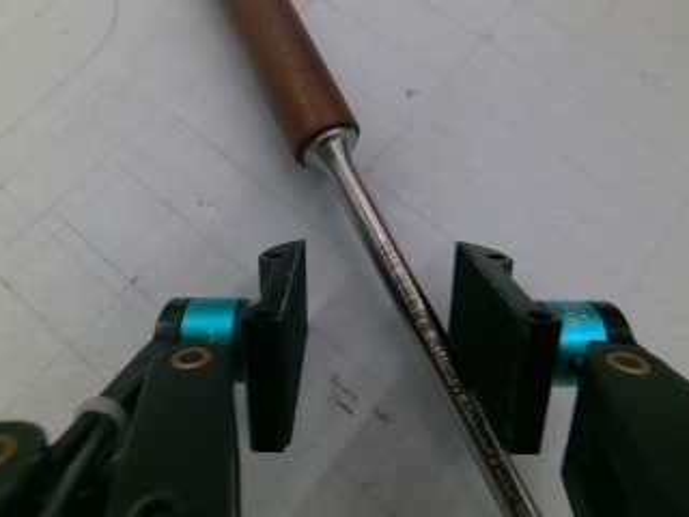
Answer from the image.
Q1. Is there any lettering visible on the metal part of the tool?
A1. Yes, there is.

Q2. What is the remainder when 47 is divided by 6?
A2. The remainder is 5.

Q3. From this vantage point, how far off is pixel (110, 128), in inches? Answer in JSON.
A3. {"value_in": 4.9}

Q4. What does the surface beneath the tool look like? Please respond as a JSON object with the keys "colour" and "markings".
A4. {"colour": "pale grey or white", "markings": "faint lines and small dark marks"}

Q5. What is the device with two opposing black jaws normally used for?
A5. It is normally used for grasping and holding objects.

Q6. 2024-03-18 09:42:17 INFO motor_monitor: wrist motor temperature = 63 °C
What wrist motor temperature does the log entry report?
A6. The log entry reports a wrist motor temperature of 63 °C.

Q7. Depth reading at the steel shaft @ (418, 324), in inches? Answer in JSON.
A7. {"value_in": 3.4}

